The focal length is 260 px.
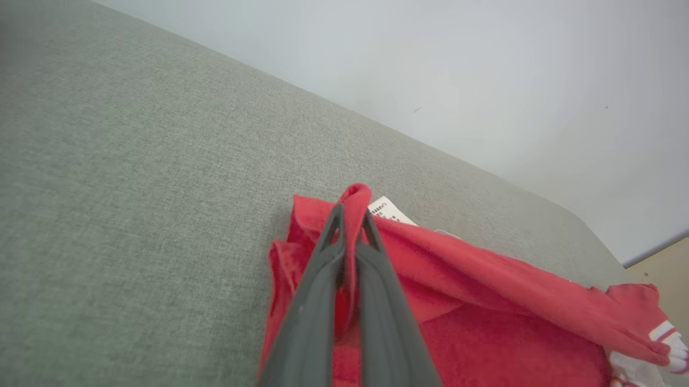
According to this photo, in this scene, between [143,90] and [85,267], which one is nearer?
[85,267]

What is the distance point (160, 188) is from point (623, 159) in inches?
39.53

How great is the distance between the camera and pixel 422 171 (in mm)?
315

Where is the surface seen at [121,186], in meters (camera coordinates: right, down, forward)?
(-0.114, -0.010, 0.128)

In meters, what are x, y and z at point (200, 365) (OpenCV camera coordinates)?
(-0.058, 0.064, 0.101)

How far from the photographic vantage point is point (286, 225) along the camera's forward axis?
0.160 m

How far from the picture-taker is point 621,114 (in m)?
0.563

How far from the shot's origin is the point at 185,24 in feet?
1.296

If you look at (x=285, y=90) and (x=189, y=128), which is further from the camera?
(x=285, y=90)

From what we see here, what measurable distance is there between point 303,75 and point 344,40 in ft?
0.307

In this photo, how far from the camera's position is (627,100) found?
539 millimetres

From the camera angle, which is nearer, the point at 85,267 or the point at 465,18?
the point at 85,267

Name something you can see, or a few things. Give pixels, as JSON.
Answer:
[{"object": "cloth", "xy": [352, 215]}, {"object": "white label", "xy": [389, 211]}]

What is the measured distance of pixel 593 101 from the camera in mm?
538

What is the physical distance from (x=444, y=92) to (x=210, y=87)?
1.462ft

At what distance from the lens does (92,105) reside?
150 millimetres

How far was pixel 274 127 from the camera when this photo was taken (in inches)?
8.71

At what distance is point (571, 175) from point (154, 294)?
0.918 meters
